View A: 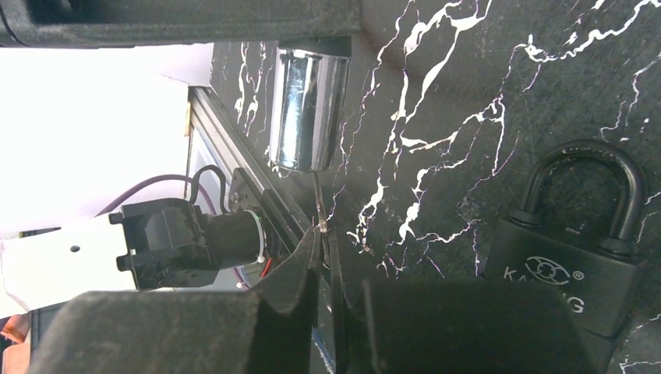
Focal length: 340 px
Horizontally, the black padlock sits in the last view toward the right.
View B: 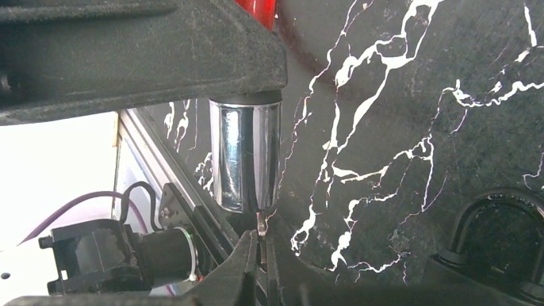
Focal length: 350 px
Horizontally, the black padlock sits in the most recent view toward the right.
